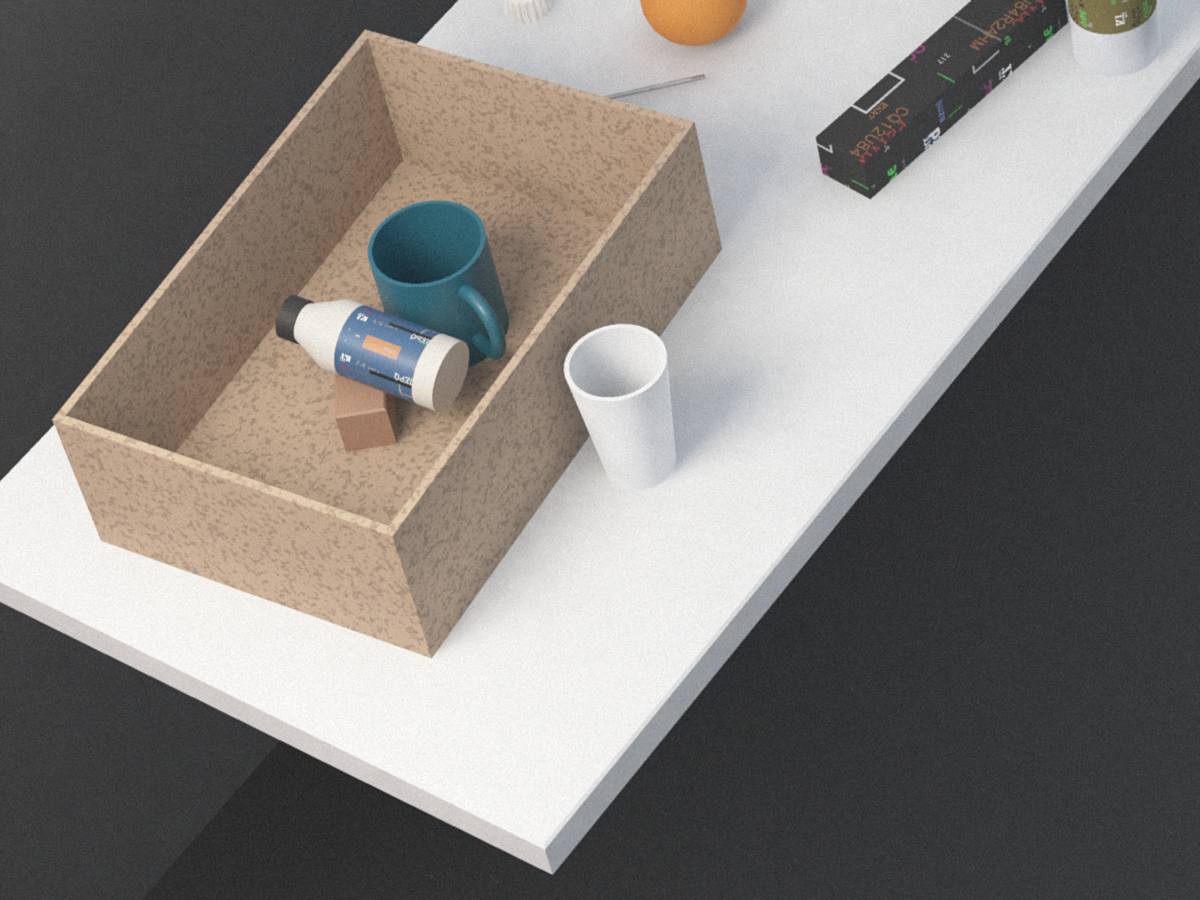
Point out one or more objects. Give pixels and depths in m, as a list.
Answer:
- mug (441,275): 2.897 m

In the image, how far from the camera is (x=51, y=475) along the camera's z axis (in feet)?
9.387

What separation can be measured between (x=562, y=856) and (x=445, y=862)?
2.939 ft

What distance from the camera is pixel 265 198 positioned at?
9.382 ft

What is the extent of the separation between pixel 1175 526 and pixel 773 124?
781 mm

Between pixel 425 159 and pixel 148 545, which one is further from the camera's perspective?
pixel 425 159

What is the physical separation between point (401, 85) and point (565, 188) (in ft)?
0.437

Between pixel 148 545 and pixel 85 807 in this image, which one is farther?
pixel 85 807

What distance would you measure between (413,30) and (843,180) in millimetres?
604

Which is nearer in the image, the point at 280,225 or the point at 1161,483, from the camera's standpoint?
the point at 280,225

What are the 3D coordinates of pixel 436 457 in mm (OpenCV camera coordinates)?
(-107, 5, 2807)

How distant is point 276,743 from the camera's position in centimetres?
360.5

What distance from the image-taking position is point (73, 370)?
125.89 inches

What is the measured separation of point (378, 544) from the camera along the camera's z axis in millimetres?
2626

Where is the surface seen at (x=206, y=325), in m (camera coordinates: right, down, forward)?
(-0.260, -0.082, 2.840)

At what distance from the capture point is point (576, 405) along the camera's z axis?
2772mm

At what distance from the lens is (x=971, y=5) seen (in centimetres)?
295.5

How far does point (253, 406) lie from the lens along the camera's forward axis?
2.867 meters
